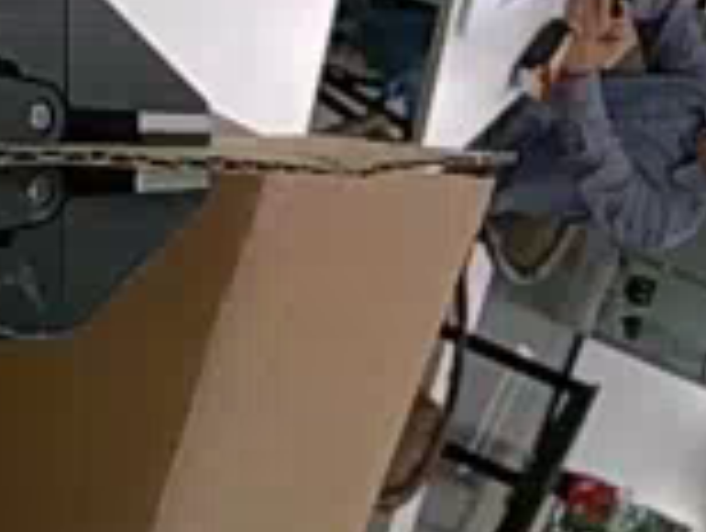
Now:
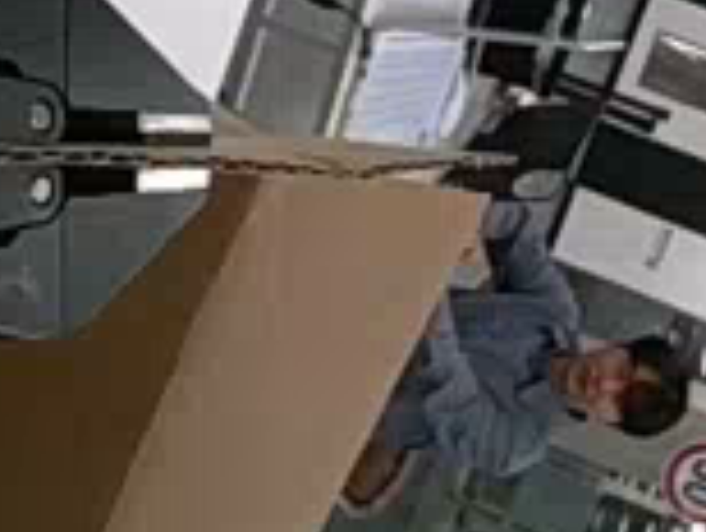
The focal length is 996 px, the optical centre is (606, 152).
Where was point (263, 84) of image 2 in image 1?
out of view
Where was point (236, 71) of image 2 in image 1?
out of view
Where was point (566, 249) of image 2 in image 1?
out of view
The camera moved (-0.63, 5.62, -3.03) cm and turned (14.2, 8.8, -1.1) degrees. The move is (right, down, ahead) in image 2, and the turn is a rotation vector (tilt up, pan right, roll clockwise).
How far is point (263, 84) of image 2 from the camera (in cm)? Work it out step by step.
Same point in image 1: out of view, so can't triangulate
Depth by eye: about 238.3 cm
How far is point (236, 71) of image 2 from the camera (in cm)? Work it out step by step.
Same point in image 1: out of view, so can't triangulate
Depth by eye: about 223.1 cm
